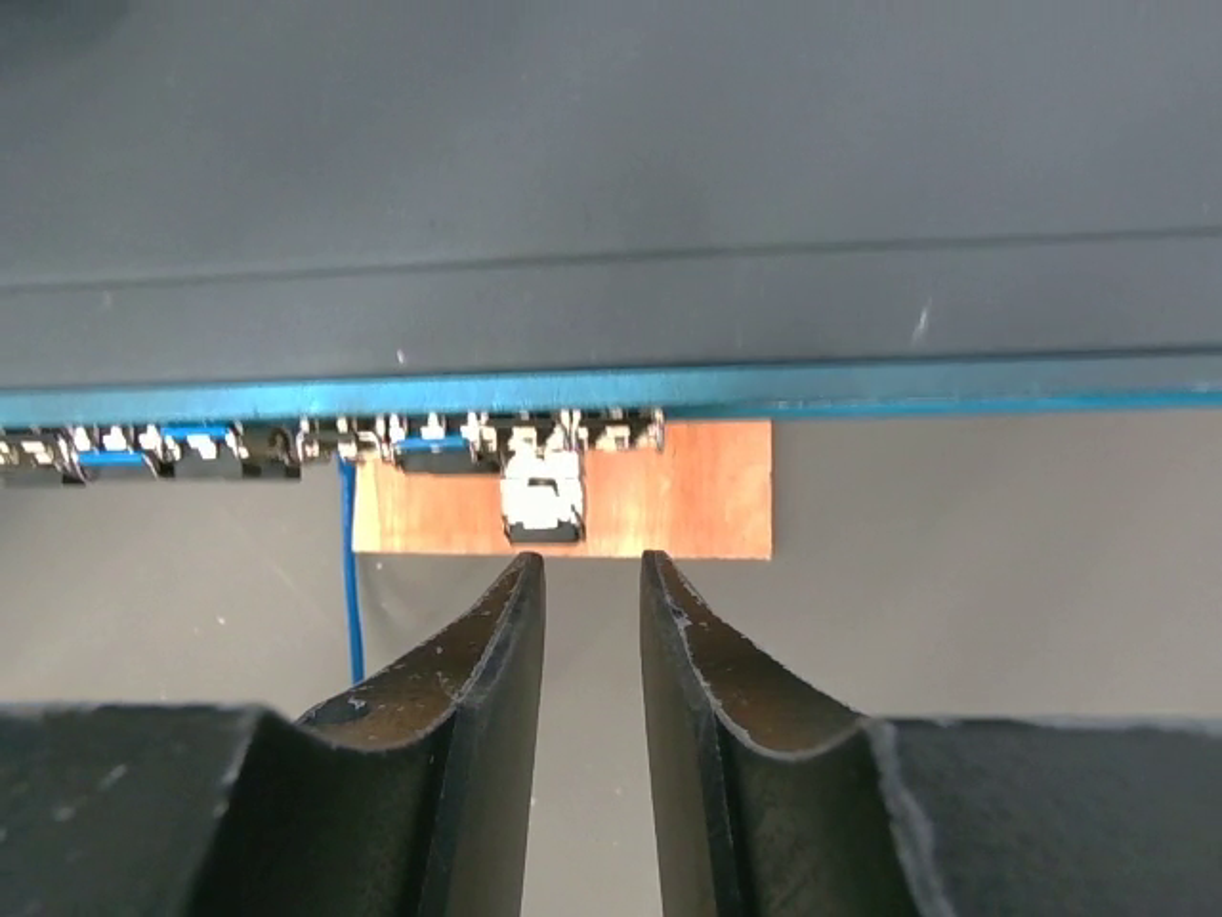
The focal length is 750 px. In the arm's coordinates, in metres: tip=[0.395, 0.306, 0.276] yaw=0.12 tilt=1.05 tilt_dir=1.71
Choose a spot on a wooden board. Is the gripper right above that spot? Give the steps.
Wooden board: pixel (694, 497)
Going straight down, the gripper lands at: (616, 587)
Error right in the picture ≈ 0.041 m
Error up in the picture ≈ 0.046 m
Picture right, in the arm's axes = (cos(yaw), sin(yaw)) = (cos(0.12), sin(0.12)) = (0.993, 0.120)
Picture up, in the arm's axes = (-sin(yaw), cos(yaw)) = (-0.120, 0.993)
Move = error right × picture right + error up × picture up = 0.041 × (0.993, 0.120) + 0.046 × (-0.120, 0.993) = (0.035, 0.051) m
Target = tip + move = (0.395, 0.306) + (0.035, 0.051) = (0.430, 0.357) m
Distance to move = √(0.035² + 0.051²) = 0.062 m
Lined up (within 0.02 m)? 0.062 ≥ 0.02, so no
